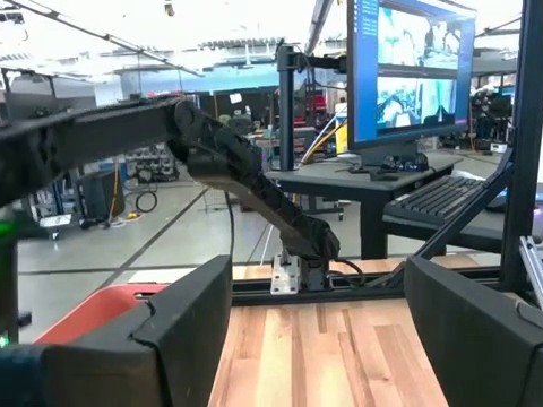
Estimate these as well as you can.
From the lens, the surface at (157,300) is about 7.6 centimetres away.
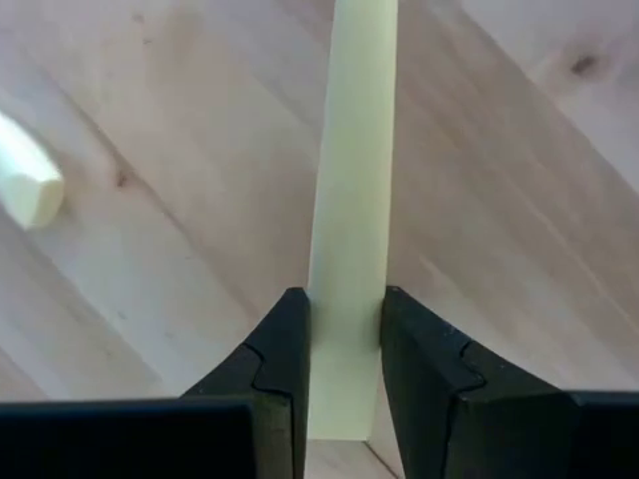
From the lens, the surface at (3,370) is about 15.6 centimetres away.
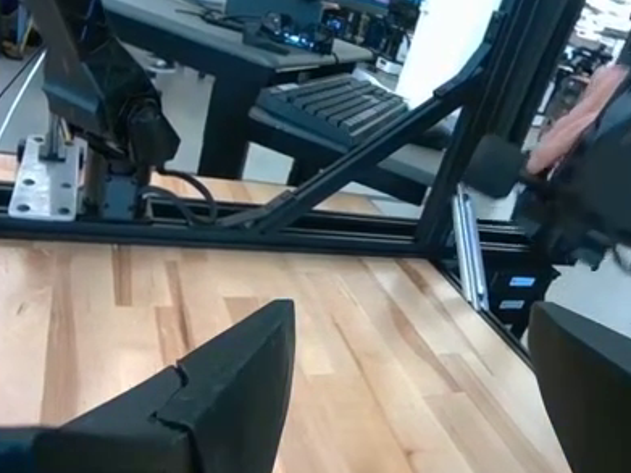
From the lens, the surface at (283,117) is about 78.3 centimetres away.
